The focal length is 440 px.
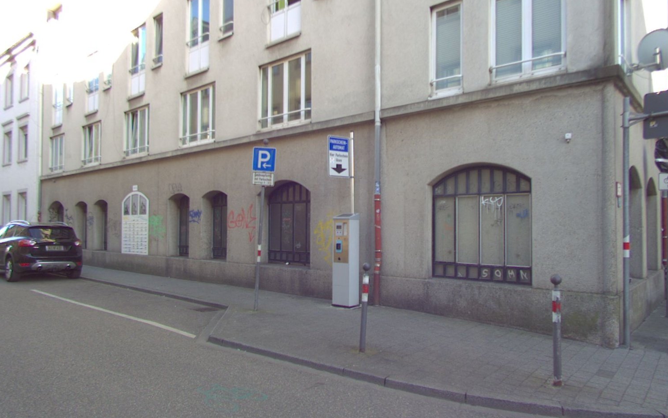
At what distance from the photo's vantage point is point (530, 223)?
688cm

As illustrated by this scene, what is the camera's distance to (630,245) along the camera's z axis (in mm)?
5967

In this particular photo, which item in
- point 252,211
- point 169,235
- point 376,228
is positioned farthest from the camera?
point 169,235

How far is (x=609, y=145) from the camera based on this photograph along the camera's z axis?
6035 millimetres

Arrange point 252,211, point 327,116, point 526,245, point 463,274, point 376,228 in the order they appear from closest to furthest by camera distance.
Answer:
point 526,245, point 463,274, point 376,228, point 327,116, point 252,211

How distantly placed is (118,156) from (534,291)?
44.5 ft

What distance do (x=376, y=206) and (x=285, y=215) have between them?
4591mm

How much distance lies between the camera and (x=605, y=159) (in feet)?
19.9

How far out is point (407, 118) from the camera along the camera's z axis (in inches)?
316

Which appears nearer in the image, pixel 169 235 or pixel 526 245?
pixel 526 245

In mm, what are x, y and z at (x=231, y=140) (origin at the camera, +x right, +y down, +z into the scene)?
(-2543, -1635, 10937)

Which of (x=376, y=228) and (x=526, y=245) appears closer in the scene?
(x=526, y=245)

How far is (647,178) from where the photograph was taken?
26.7 ft

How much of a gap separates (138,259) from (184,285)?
130 inches

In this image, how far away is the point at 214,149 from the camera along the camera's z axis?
11.5 metres

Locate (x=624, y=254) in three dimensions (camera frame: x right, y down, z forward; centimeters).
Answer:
(397, 60, 613)

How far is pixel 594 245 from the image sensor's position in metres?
6.10

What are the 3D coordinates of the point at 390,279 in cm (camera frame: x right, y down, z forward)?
(103, 124, 812)

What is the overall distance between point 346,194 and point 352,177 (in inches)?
16.1

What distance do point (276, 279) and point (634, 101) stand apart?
7356mm

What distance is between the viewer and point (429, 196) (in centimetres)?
768

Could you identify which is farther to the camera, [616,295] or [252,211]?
[252,211]

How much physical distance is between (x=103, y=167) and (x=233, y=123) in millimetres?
7151
